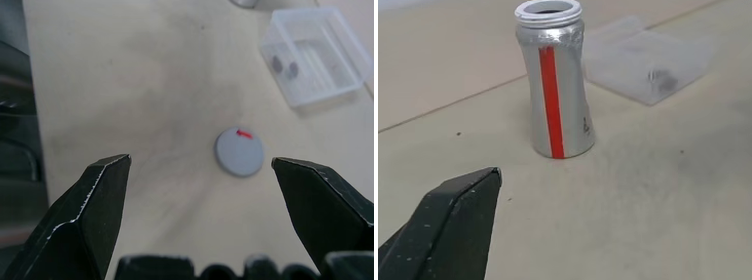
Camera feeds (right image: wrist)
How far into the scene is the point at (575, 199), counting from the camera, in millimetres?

~260 mm

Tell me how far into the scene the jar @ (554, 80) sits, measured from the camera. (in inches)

~10.7 in

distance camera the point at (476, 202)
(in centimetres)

~8.5 cm

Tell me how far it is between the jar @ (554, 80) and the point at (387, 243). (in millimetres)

~213 mm

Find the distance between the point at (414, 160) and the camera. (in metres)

~0.309 m

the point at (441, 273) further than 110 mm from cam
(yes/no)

no

